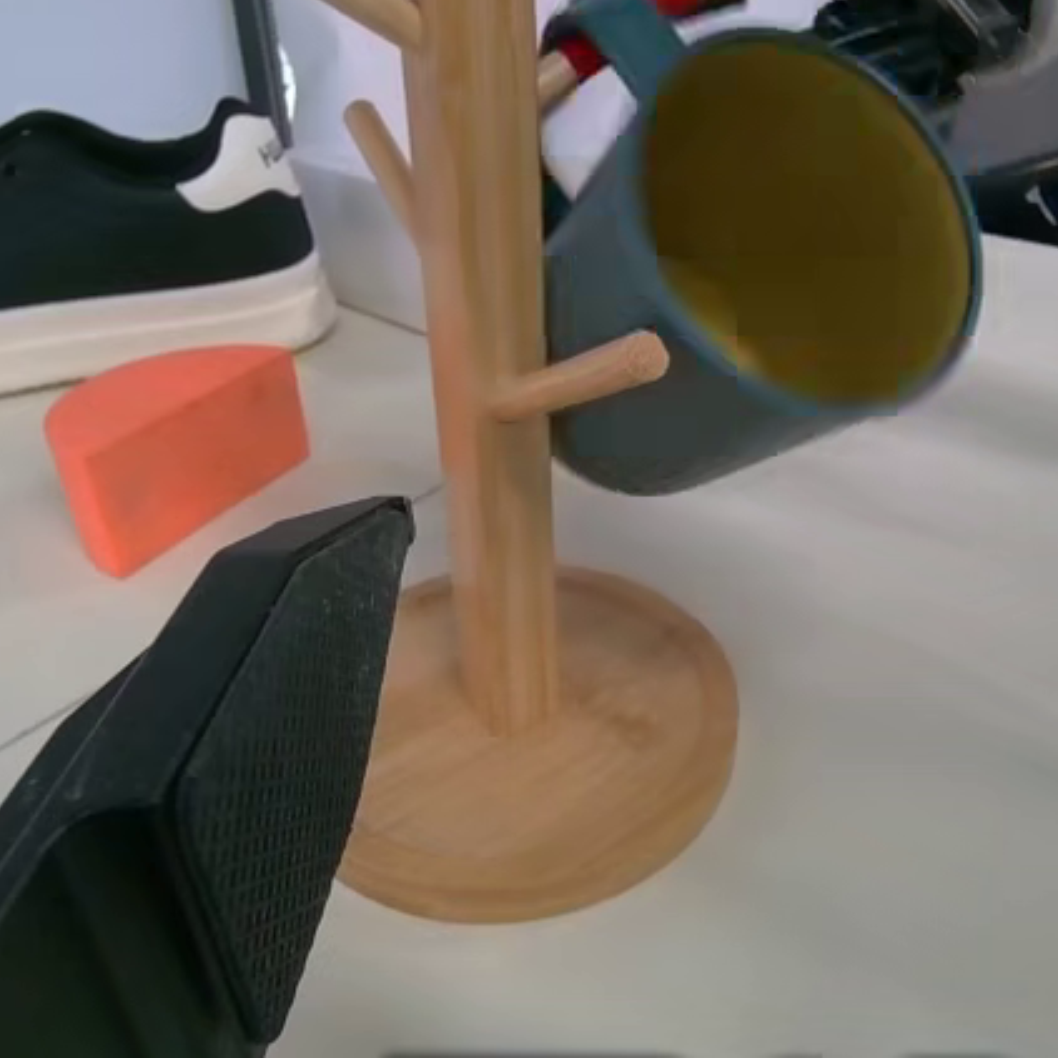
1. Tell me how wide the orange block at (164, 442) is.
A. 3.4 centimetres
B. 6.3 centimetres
B
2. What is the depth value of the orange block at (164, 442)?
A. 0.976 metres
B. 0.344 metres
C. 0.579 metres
B
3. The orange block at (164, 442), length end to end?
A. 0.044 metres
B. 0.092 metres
B
